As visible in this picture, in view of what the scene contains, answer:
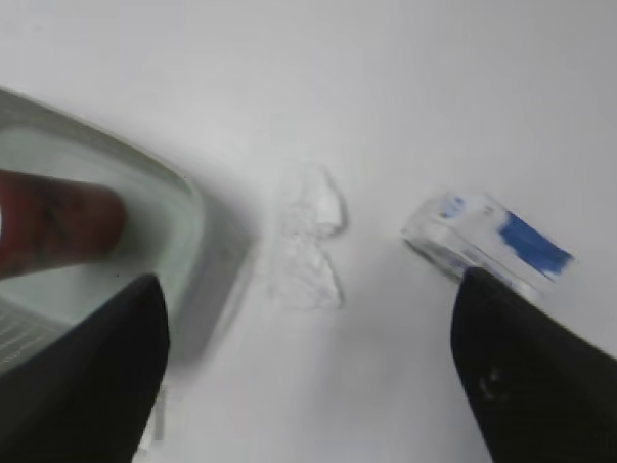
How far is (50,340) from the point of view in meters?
0.35

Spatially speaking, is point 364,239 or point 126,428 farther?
point 364,239

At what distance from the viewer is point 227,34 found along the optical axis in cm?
35.7

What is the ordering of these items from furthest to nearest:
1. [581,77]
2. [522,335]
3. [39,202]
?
[581,77] → [39,202] → [522,335]

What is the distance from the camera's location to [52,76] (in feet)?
1.19

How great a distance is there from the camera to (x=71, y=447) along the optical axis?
3.09 inches

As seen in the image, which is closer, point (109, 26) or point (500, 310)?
point (500, 310)

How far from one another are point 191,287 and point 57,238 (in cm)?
11.1

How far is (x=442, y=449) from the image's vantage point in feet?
1.19

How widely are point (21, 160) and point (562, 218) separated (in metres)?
0.38

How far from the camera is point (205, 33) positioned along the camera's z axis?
358 millimetres

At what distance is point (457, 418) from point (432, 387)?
2.8 cm

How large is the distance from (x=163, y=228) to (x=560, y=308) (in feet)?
0.94

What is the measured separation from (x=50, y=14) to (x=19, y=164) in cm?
11.0

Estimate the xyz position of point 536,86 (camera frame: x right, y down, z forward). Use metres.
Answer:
(0.161, -0.102, 0.350)

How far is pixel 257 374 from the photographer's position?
364 mm

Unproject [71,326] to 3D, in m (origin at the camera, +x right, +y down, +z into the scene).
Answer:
(-0.168, 0.067, 0.366)

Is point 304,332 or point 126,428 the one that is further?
point 304,332

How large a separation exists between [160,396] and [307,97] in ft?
0.78

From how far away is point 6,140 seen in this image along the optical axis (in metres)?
0.36

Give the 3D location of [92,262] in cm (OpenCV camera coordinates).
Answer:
(-14.8, 2.1, 35.0)

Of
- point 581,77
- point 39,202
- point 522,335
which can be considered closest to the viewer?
point 522,335

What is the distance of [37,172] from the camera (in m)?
0.36
